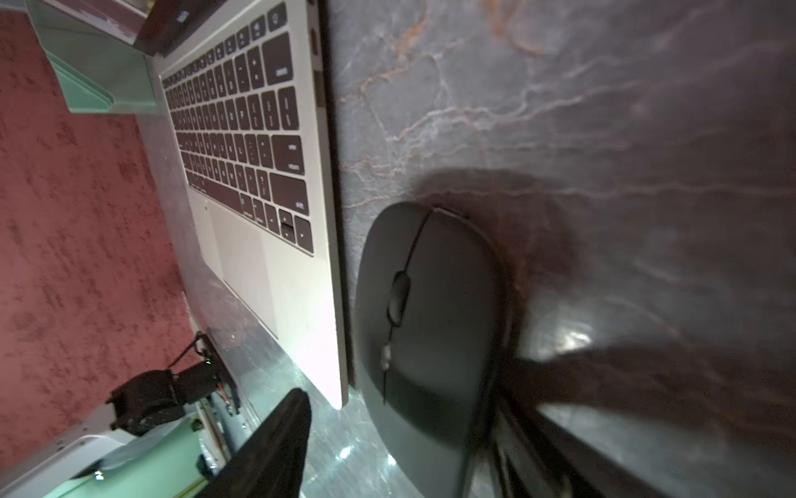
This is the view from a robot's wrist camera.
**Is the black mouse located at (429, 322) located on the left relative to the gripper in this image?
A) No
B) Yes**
A

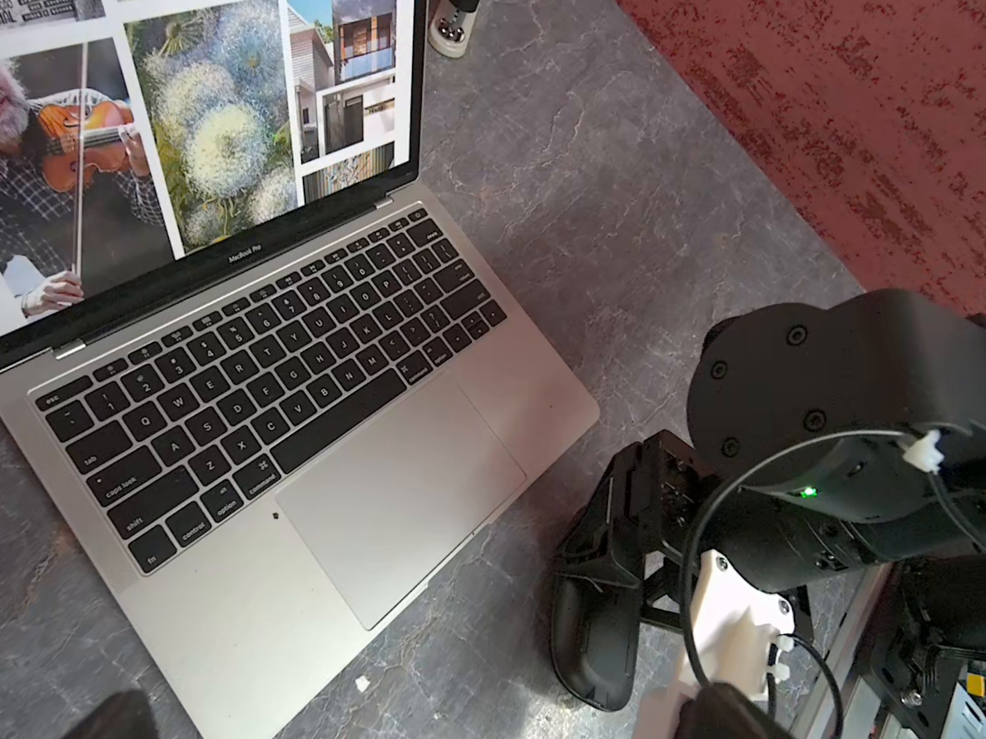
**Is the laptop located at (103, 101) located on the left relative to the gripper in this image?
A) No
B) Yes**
B

